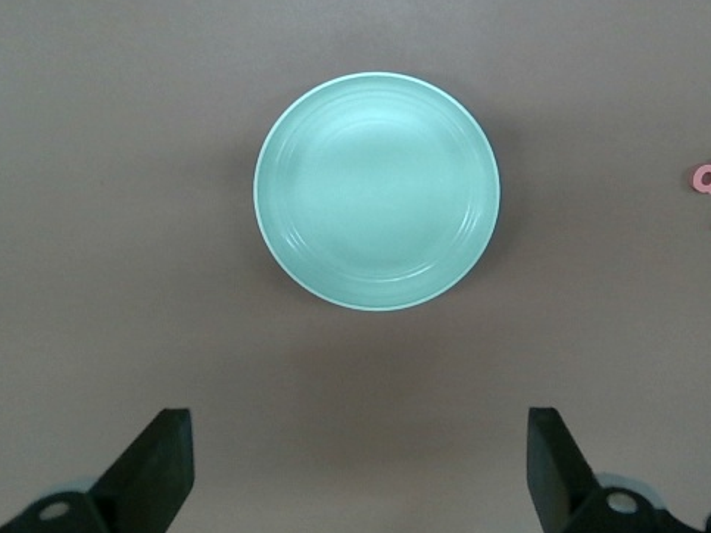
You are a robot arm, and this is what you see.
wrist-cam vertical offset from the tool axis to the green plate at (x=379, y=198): 40 mm up
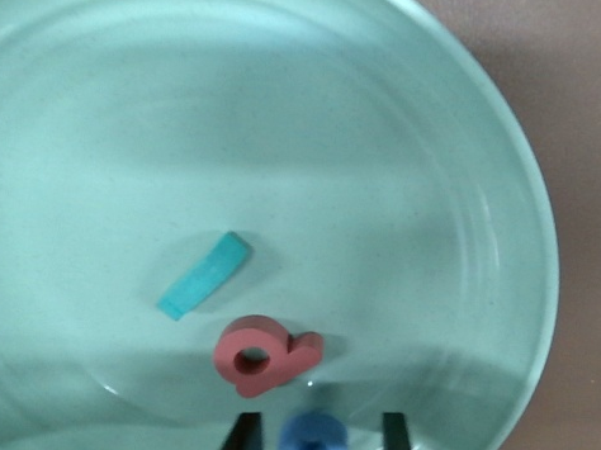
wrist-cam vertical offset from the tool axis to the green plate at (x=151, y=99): 106 mm up
